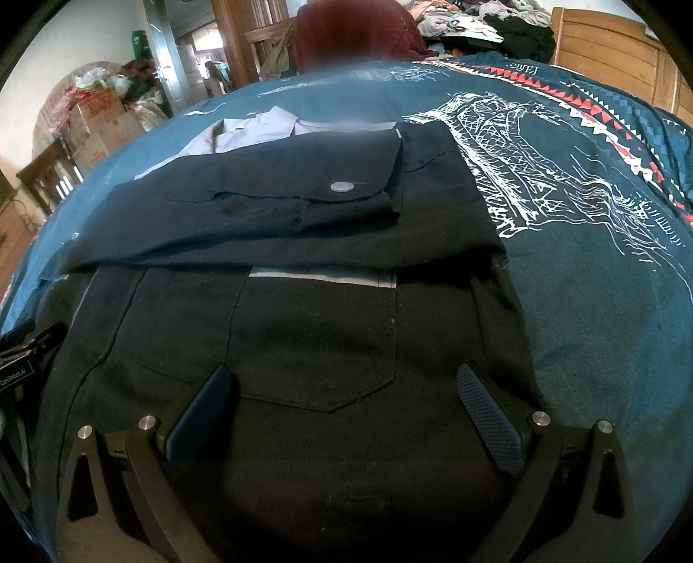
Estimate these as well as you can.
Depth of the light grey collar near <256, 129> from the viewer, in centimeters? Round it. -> 32 centimeters
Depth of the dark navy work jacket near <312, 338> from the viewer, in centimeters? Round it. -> 12 centimeters
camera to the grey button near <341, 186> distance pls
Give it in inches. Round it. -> 8 inches
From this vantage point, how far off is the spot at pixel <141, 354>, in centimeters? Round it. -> 12 centimeters
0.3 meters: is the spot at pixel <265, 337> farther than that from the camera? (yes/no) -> no
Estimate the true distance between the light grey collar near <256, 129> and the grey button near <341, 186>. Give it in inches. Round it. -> 9 inches
